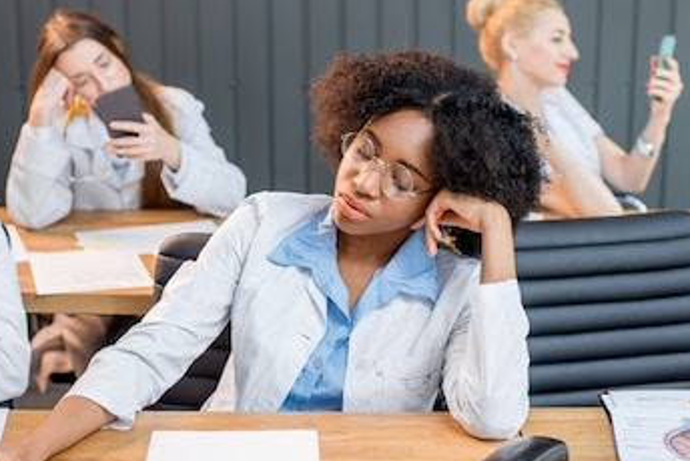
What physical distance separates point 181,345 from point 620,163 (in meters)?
2.25

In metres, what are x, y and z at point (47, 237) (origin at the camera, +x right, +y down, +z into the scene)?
(-0.82, 0.02, 3.20)

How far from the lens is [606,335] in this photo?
2.47 metres

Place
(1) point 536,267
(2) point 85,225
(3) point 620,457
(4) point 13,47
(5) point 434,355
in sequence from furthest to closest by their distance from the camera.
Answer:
(4) point 13,47, (2) point 85,225, (1) point 536,267, (5) point 434,355, (3) point 620,457

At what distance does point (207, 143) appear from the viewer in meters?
3.63

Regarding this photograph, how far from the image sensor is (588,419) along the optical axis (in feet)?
6.25

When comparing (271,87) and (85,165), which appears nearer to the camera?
(85,165)

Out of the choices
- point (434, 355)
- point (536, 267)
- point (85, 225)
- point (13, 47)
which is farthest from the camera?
point (13, 47)

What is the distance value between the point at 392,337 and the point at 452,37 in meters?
2.82

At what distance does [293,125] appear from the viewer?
4732 mm

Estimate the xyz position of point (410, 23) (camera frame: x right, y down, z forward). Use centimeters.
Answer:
(25, -81, 466)

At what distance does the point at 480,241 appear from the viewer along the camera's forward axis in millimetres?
2062

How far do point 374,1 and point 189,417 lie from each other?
3.05 m

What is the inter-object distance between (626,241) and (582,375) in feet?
0.95

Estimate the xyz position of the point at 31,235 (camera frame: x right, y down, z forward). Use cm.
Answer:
(-87, 1, 322)

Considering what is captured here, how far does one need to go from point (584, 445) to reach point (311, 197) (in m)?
0.70

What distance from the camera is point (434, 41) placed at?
15.4 feet

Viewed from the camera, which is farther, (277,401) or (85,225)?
(85,225)

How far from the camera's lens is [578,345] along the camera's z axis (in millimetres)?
2453

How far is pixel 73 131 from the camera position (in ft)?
11.7

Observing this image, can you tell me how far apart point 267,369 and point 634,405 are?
0.61 m

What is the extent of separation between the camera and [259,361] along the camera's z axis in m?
2.06

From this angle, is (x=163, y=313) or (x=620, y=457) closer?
(x=620, y=457)
